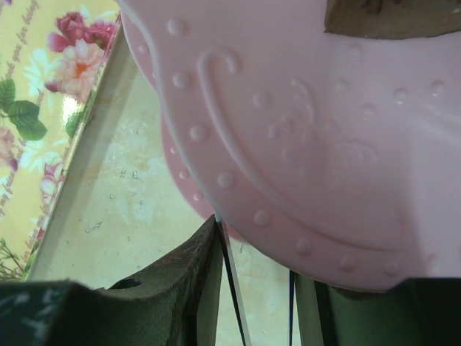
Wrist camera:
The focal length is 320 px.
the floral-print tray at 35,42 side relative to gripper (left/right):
left
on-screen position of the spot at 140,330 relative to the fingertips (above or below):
below
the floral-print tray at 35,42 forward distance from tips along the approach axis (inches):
3.2
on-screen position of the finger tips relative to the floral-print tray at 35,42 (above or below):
below
